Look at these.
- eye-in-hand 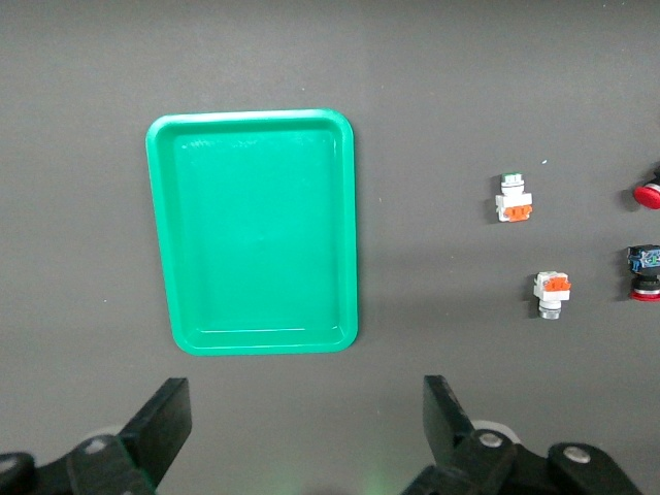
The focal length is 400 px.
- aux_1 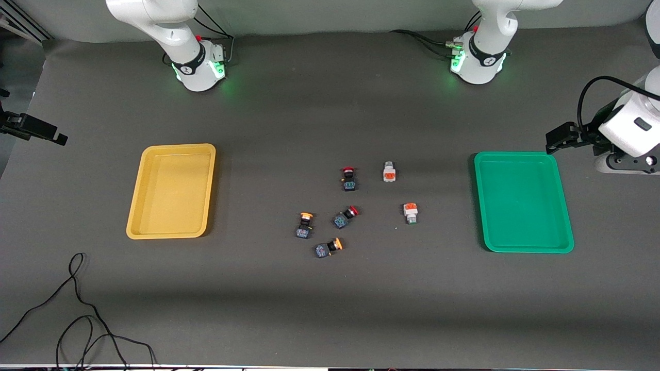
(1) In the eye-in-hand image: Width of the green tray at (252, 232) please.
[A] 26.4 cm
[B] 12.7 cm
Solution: [A] 26.4 cm
